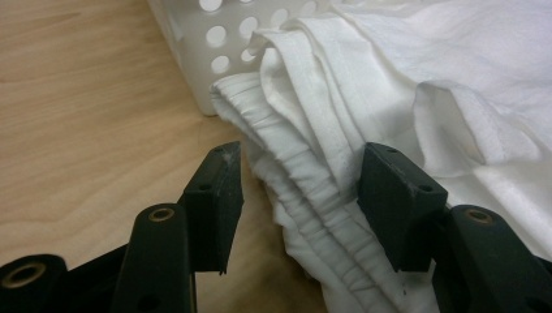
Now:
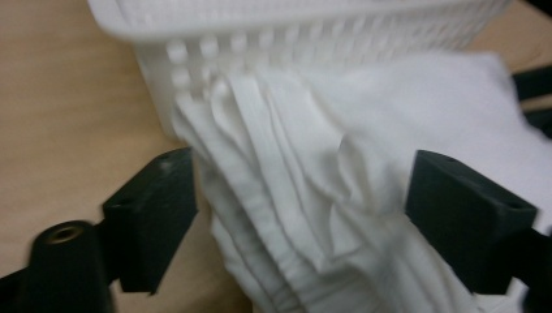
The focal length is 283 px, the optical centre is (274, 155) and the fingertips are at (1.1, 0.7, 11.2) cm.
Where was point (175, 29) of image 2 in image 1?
out of view
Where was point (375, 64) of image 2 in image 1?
[441, 1]
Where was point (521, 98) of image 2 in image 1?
out of view
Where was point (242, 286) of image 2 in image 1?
[309, 269]
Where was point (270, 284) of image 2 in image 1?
[339, 267]
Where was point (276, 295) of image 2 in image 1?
[346, 275]
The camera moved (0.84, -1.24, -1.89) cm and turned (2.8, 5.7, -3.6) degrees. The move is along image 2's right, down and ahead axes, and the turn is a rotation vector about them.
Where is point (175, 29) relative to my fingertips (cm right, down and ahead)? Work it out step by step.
Match in image 1: out of view, so can't triangulate
Estimated depth ≈ 11.8 cm
Right of the camera = (x − centre x) × depth / focal length = (175 − 274) × 11.8 / 283 = -4.1 cm
Down from the camera = (y − centre y) × depth / focal length = (29 − 155) × 11.8 / 283 = -5.3 cm
Offset = (right, down, depth) − fingertips = (-4.1, -5.3, 11.8) − (1.1, 0.7, 11.2) = (-5.2, -6.0, 0.6) cm
Would closing now pinch that exact spot? no
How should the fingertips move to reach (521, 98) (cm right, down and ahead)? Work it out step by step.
Match in image 1: out of view, so can't triangulate
Estimated depth ≈ 21.7 cm
Right of the camera ≈ 19.2 cm
Down from the camera ≈ -4.5 cm
Offset = (right, down, depth) − fingertips = (19.2, -4.5, 21.7) − (1.1, 0.7, 11.2) = (18.1, -5.2, 10.5) cm
Would closing now pinch that exact spot? no
